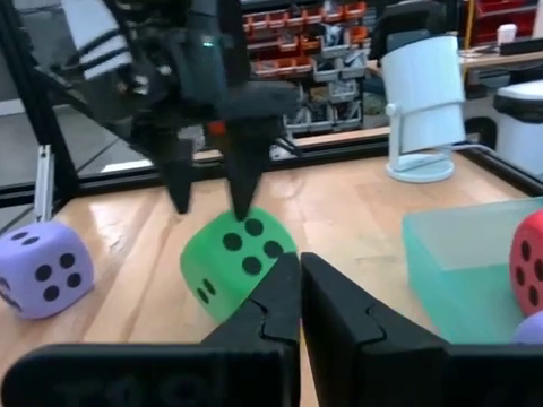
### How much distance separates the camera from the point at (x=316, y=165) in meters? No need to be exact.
0.69

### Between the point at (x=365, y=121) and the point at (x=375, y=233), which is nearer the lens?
point at (x=375, y=233)

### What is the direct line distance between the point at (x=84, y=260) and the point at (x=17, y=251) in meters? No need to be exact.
0.07

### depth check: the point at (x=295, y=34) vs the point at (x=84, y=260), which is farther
point at (x=295, y=34)

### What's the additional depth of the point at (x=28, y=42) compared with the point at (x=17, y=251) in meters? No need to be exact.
0.22

